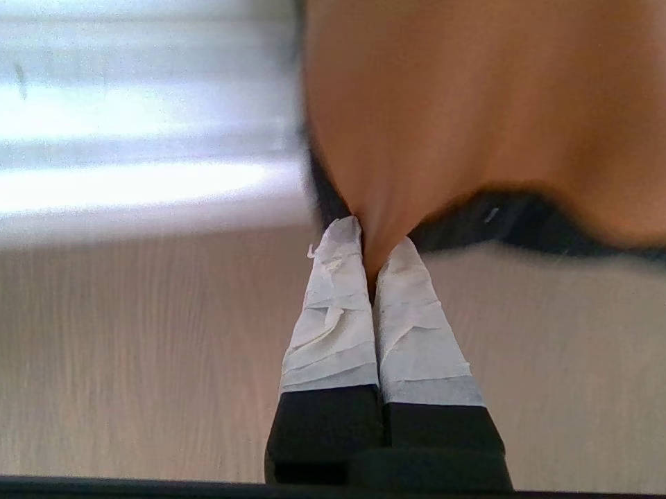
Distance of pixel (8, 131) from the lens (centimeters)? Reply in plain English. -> In camera coordinates, pixel (8, 131) has a depth of 20.4 centimeters.
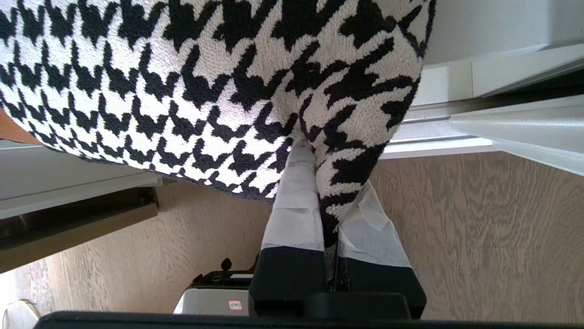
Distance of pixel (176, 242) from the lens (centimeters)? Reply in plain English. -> In camera coordinates, pixel (176, 242) has a depth of 94.1 centimeters.
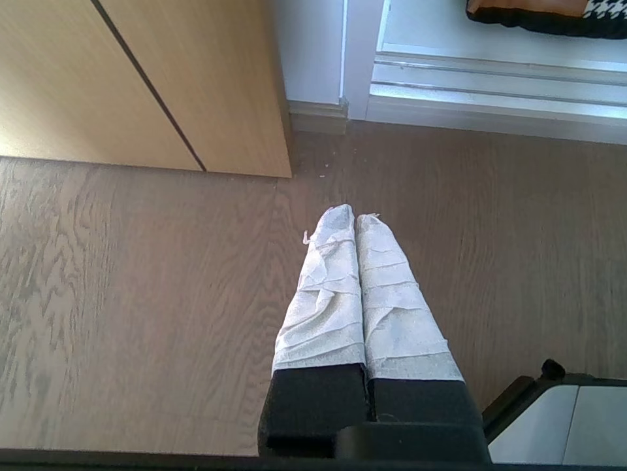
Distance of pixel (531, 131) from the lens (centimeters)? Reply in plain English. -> In camera coordinates, pixel (531, 131) has a depth of 77.4 centimeters.
